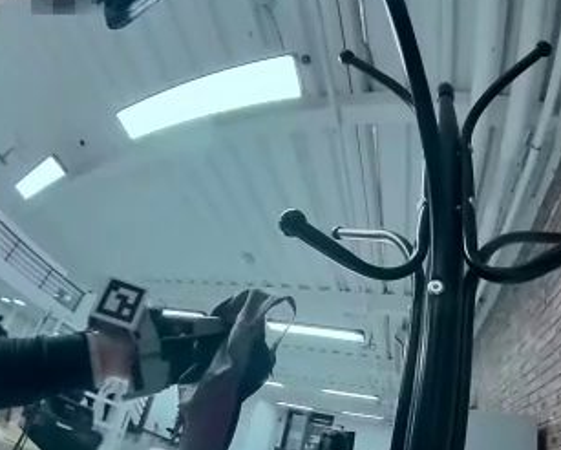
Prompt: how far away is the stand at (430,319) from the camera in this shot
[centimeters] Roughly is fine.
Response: The stand at (430,319) sits about 16 centimeters away.

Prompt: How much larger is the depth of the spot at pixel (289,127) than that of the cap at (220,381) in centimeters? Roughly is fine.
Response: Close to 136 centimeters.

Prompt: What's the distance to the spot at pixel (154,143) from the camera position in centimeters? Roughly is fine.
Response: Roughly 215 centimeters from the viewpoint.

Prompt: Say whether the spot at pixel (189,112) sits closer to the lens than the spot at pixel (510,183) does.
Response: no

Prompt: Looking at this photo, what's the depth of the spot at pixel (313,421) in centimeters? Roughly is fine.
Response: 346 centimeters, roughly.

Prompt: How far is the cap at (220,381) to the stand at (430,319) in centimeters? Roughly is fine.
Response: Best guess: 27 centimeters.

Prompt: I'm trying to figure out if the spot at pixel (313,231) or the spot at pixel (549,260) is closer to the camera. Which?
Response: The spot at pixel (549,260), by the look of it.

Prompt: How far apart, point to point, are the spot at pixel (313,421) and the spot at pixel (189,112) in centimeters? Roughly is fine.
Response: Around 411 centimeters, point to point.

